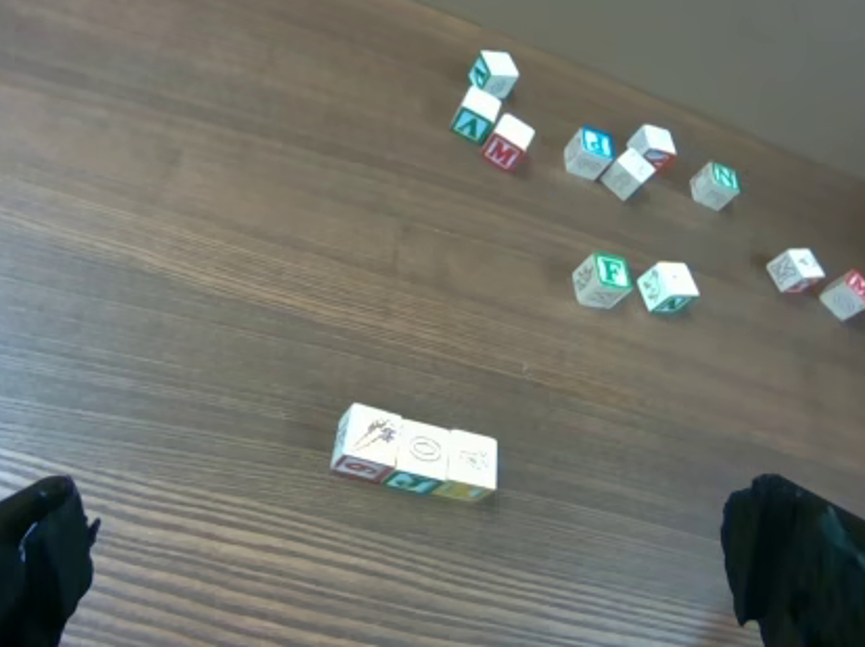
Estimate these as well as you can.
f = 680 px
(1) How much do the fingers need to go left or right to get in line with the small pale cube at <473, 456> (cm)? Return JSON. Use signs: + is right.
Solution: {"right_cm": 3.2}
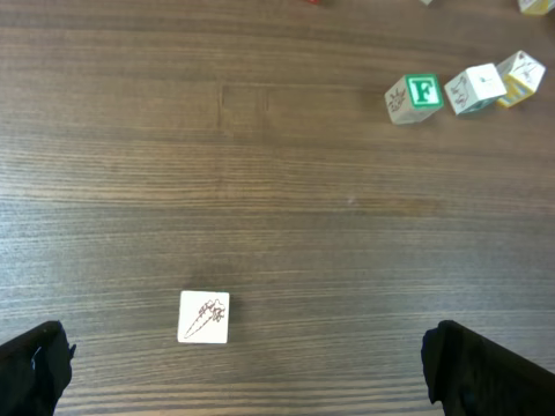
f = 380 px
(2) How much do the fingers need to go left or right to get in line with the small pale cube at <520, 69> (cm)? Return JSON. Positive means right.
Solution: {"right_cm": 23.3}
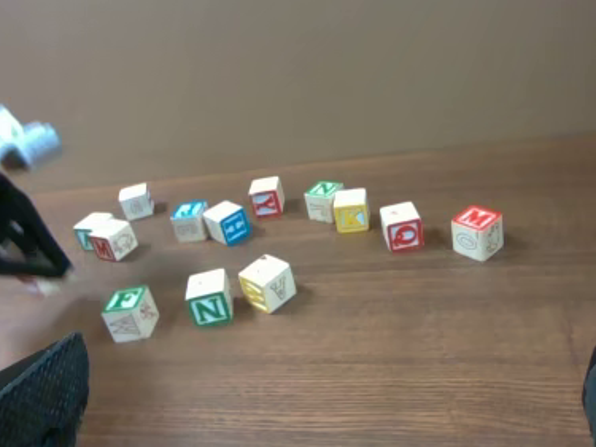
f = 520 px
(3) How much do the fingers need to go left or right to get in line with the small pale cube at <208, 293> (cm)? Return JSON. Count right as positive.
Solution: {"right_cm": -9.7}
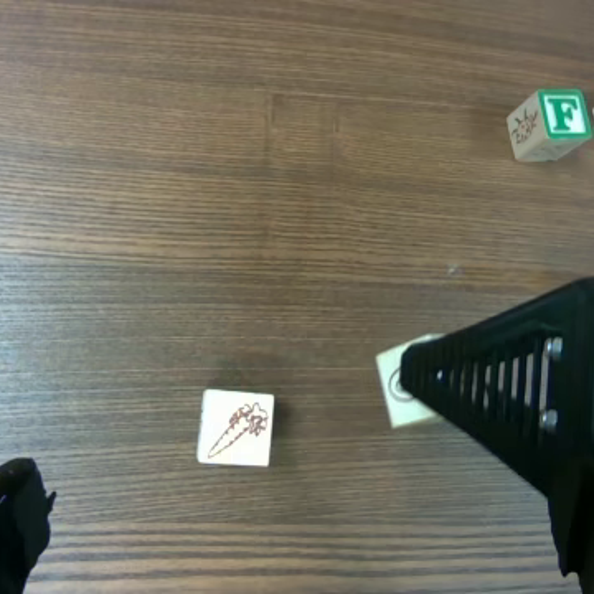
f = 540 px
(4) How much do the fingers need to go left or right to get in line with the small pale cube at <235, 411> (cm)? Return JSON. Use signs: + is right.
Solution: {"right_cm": -3.0}
